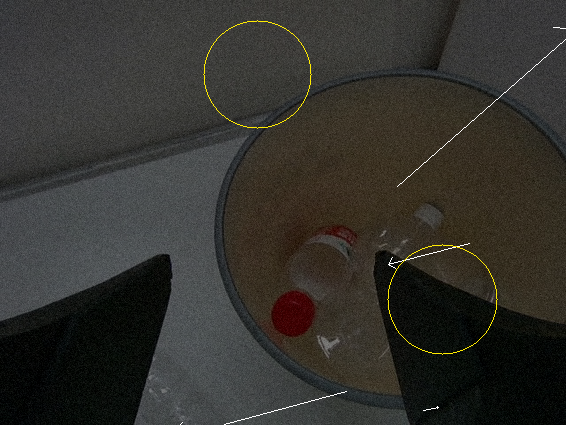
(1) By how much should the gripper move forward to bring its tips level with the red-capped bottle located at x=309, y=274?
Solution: 97 mm
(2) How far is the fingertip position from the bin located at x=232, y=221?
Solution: 117 mm
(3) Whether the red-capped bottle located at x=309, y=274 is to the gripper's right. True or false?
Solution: True
